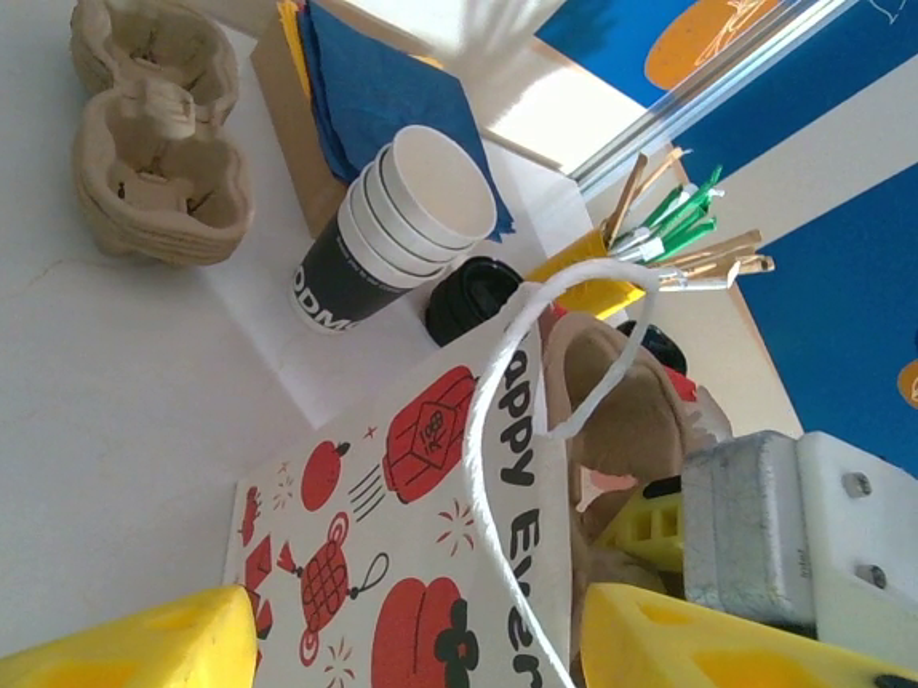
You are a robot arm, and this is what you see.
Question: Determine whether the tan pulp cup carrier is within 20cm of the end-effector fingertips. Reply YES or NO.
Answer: NO

